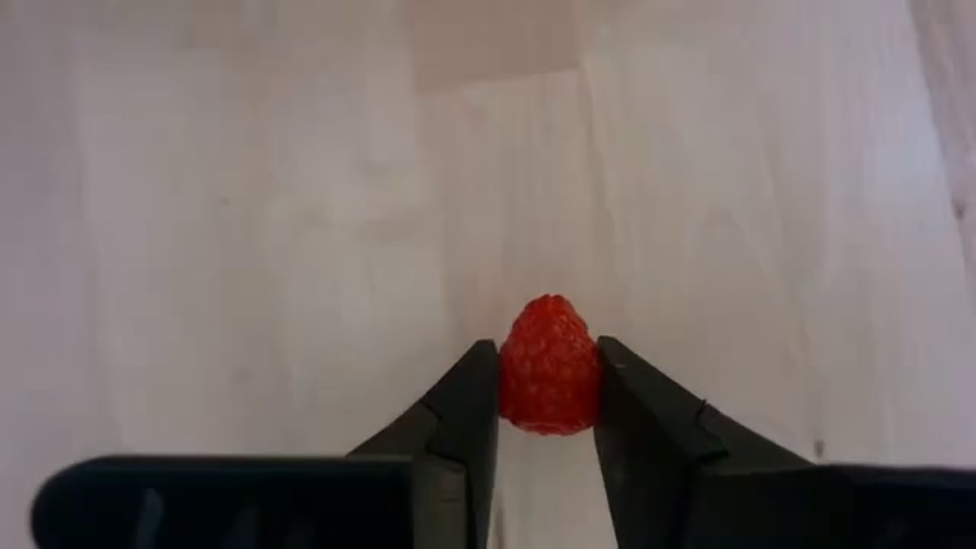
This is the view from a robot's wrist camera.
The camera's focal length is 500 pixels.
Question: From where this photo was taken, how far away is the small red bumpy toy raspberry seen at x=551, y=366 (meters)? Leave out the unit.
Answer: 0.092

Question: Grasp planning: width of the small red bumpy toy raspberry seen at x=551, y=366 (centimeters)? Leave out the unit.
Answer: 1.8

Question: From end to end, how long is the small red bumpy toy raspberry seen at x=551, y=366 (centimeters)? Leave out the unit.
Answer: 2.7

